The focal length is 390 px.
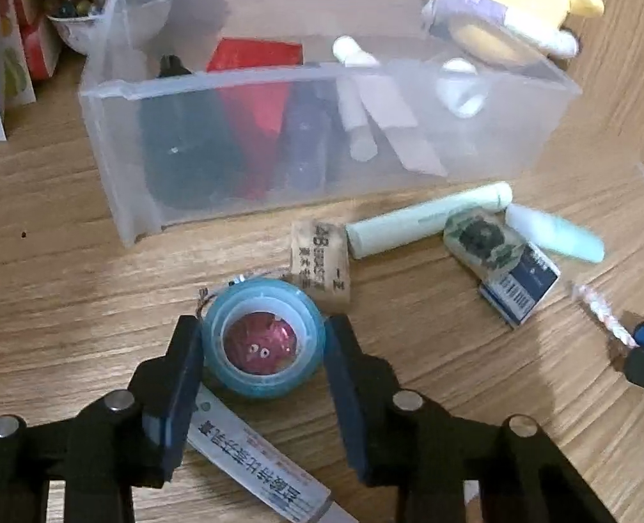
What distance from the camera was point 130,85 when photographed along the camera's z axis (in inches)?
4.08

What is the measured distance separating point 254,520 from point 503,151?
221 mm

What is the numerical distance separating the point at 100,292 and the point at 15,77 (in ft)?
0.633

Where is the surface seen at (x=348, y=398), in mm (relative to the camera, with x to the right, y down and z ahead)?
(7, 32, 88)

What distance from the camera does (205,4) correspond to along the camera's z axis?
215mm

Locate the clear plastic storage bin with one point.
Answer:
[508, 133]

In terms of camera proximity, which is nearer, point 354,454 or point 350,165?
point 354,454

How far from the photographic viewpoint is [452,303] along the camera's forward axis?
17.1cm

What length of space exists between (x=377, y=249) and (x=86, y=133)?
0.601 ft

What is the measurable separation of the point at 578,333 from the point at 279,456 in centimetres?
16.0

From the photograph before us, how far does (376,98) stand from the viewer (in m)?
0.146

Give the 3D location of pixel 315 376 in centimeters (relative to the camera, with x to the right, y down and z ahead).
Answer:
(-0.2, 4.2, 14.1)

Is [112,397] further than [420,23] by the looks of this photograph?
No

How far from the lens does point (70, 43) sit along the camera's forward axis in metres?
0.215

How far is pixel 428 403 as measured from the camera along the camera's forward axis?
81 millimetres

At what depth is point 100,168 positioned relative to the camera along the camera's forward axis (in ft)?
0.397

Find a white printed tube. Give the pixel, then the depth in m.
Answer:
(265,465), 0.107 m

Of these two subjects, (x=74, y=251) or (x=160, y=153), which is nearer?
(x=160, y=153)

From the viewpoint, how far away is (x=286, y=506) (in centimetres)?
10.0
